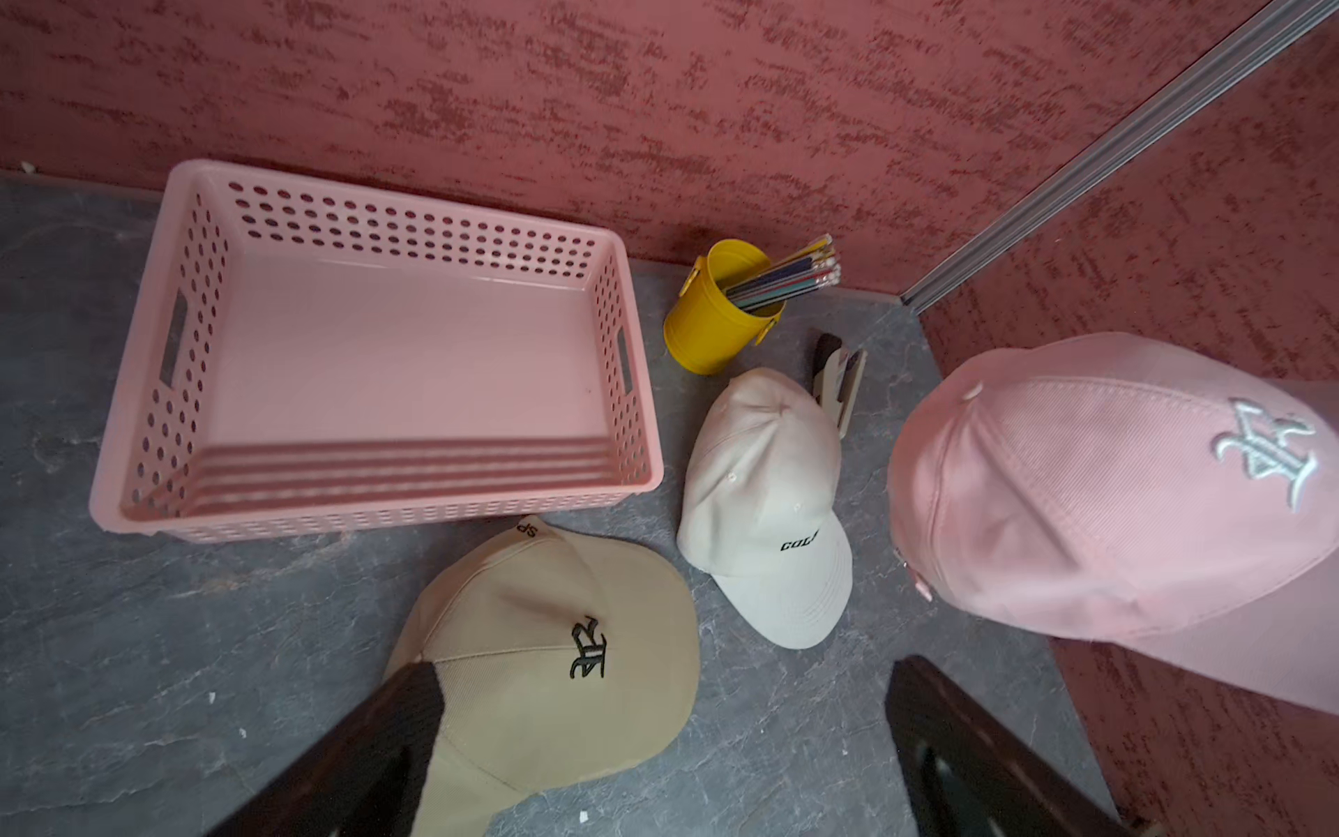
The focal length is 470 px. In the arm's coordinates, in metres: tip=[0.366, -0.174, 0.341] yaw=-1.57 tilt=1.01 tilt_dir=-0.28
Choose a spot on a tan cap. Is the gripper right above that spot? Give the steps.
Tan cap: at (551, 626)
Going straight down, the gripper lands at: (507, 680)
Offset right in the image ~ 0.026 m
Offset up in the image ~ 0.031 m
Image right, in the arm's axes = (cos(yaw), sin(yaw)) = (cos(-1.57), sin(-1.57)) = (0.001, -1.000)
Image up, in the arm's axes = (-sin(yaw), cos(yaw)) = (1.000, 0.001)
Move = offset right * image right + offset up * image up = 0.026 * (0.001, -1.000) + 0.031 * (1.000, 0.001) = (0.031, -0.026) m
Target = tip + move = (0.366, -0.174) + (0.031, -0.026) = (0.397, -0.200) m
Length of the move = sqrt(0.031**2 + (-0.026)**2) = 0.040 m
Lined up (within 0.02 m)? 0.040 >= 0.02, so no
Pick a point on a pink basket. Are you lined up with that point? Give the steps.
Pink basket: at (383, 361)
Going straight down, the gripper lands at: (507, 680)
Offset right in the image ~ -0.130 m
Offset up in the image ~ 0.233 m
Image right, in the arm's axes = (cos(yaw), sin(yaw)) = (cos(-1.57), sin(-1.57)) = (0.001, -1.000)
Image up, in the arm's axes = (-sin(yaw), cos(yaw)) = (1.000, 0.001)
Move = offset right * image right + offset up * image up = -0.130 * (0.001, -1.000) + 0.233 * (1.000, 0.001) = (0.233, 0.130) m
Target = tip + move = (0.366, -0.174) + (0.233, 0.130) = (0.599, -0.044) m
Length of the move = sqrt(0.233**2 + 0.130**2) = 0.267 m
Lined up (within 0.02 m)? 0.267 >= 0.02, so no
